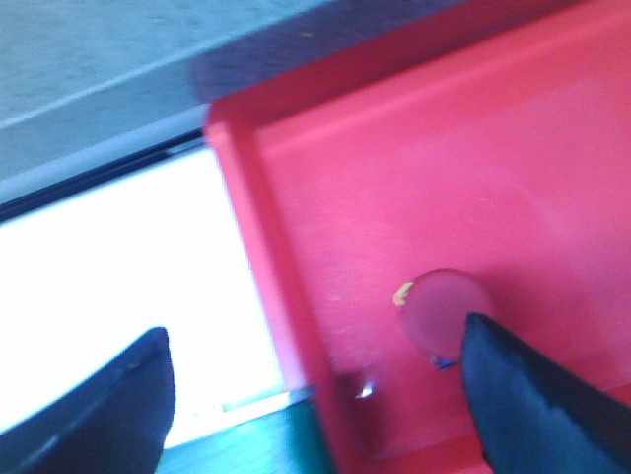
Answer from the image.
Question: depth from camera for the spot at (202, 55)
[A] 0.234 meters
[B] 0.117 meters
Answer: A

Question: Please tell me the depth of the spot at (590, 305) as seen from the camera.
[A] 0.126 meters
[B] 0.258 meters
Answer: B

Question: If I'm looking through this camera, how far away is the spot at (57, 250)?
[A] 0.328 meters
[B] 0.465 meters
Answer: A

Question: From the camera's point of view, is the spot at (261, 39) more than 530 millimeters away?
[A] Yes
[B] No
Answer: B

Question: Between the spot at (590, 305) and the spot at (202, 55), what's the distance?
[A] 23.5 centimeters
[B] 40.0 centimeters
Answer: A

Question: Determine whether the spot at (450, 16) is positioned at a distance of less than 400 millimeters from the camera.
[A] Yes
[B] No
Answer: A

